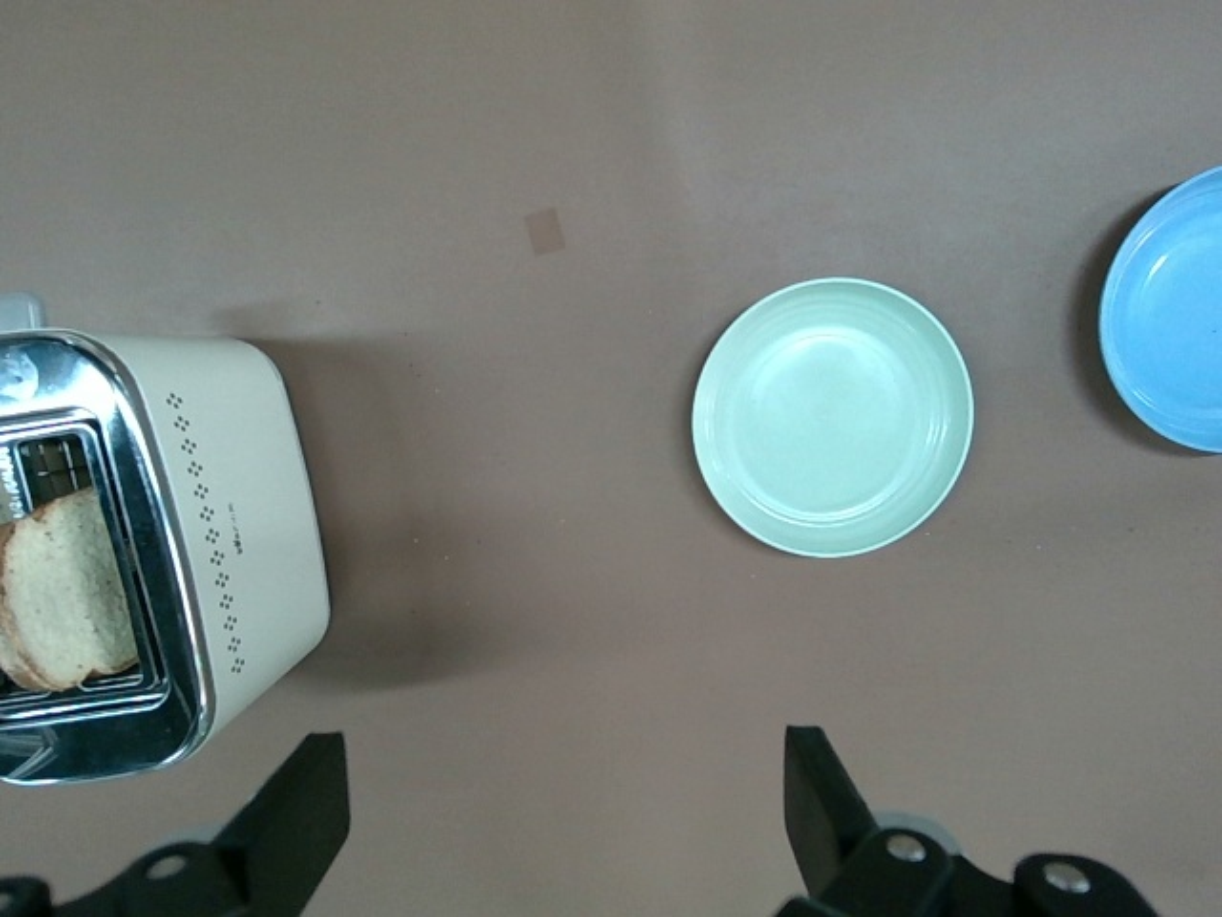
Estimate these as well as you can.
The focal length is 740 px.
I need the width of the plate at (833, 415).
200mm.

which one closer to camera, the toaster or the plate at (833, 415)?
The toaster.

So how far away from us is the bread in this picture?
388mm.

